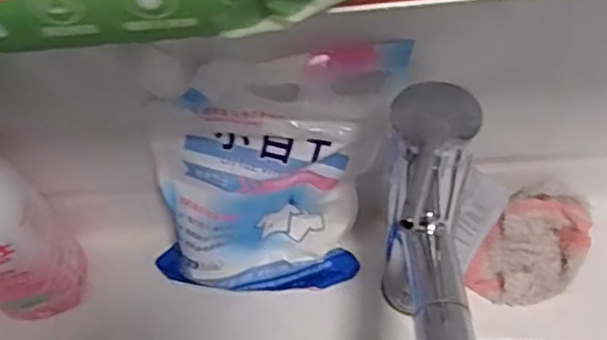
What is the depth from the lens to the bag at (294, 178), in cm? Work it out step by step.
Opposite edges: (148, 128), (386, 128)
Real span across the view ≈ 16.0 cm
Span in pixels = 386 − 148 = 238 px
Focal length ≈ 640 px
Depth = focal length × real span ÷ span in pixels = 640 × 16.0 ÷ 238 = 43.0 cm
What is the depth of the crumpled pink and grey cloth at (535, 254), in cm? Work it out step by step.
Opposite edges: (569, 194), (500, 304)
Real span across the view ≈ 9.5 cm
Span in pixels = √((569 − 500)² + (304 − 194)²) = 130 px
Depth = focal length × real span ÷ span in pixels = 640 × 9.5 ÷ 130 = 46.8 cm
